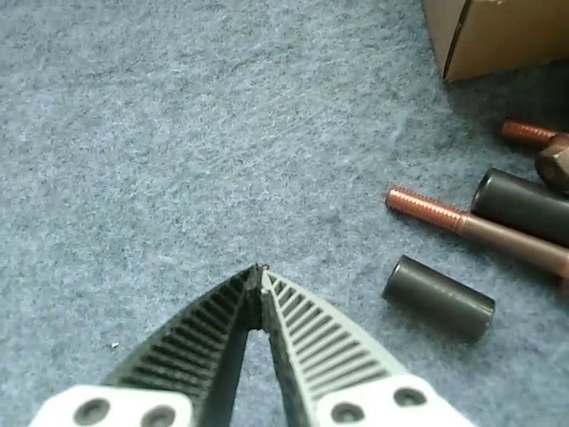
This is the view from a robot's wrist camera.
(1) Give your best guess for how wide the short dark metal sleeve at (415, 286) is.
(a) 115 mm
(b) 59 mm
(c) 16 mm
(d) 31 mm
Solution: c
